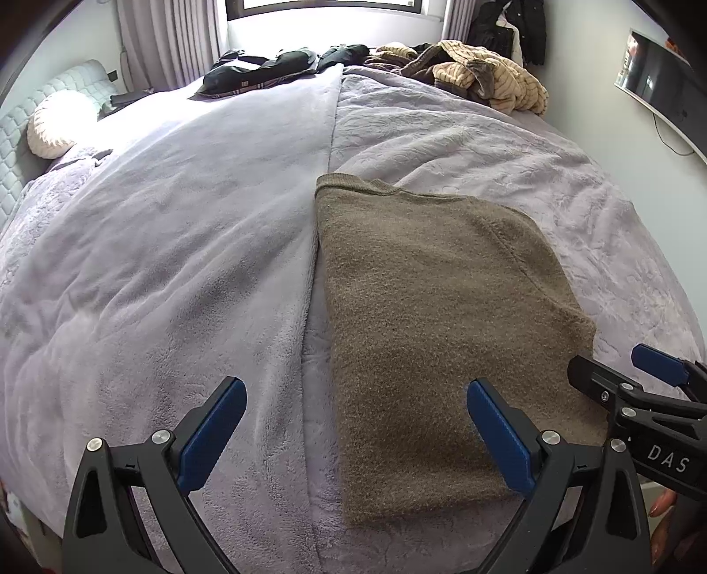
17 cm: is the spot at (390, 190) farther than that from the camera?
yes

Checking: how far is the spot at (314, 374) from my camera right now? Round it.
roughly 19 cm

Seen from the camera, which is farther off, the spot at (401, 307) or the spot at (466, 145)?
the spot at (466, 145)

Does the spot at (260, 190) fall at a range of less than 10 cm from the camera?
no

